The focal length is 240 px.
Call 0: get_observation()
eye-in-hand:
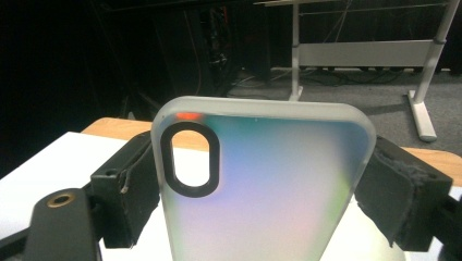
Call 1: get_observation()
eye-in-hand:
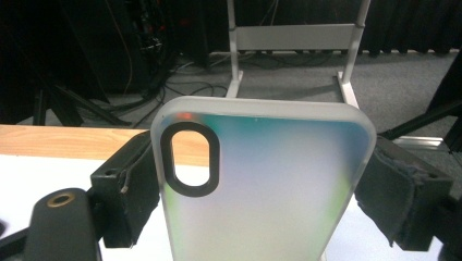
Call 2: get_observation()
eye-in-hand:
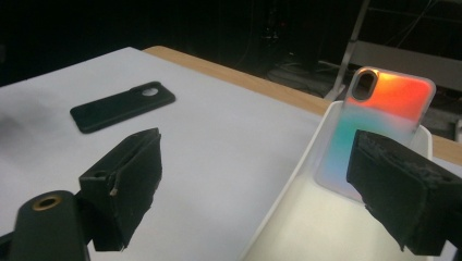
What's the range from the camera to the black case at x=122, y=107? 15.7 inches
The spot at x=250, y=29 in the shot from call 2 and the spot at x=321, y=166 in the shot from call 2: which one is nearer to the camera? the spot at x=321, y=166 in the shot from call 2
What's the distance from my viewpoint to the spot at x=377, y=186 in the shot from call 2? 3.1 inches
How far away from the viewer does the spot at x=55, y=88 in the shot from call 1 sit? 52.5 inches
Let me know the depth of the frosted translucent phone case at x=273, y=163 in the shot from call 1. 2.8 inches
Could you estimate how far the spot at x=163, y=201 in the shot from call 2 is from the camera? 10.7 inches
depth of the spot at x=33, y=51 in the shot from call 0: 42.3 inches
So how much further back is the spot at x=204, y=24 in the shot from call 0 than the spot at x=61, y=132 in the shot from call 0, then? 24.2 inches
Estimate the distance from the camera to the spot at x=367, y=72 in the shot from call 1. 67.9 inches
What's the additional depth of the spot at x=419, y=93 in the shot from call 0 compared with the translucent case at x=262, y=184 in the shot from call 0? 52.4 inches
